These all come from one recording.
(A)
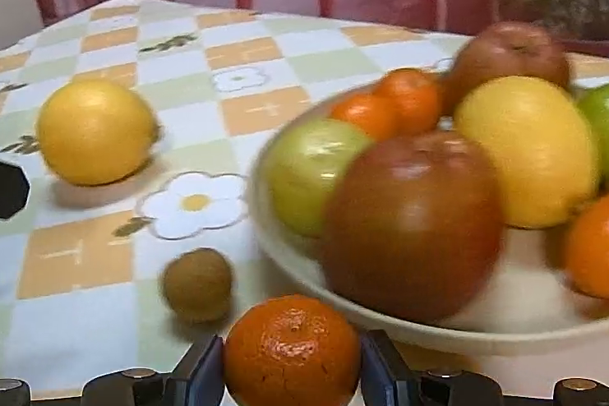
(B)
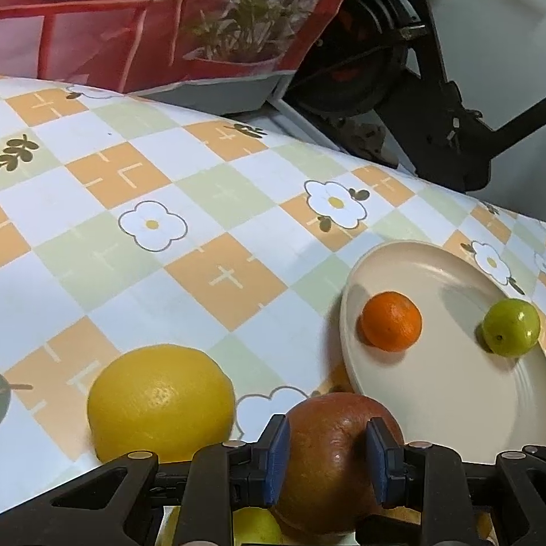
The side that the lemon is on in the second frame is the left.
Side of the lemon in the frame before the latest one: right.
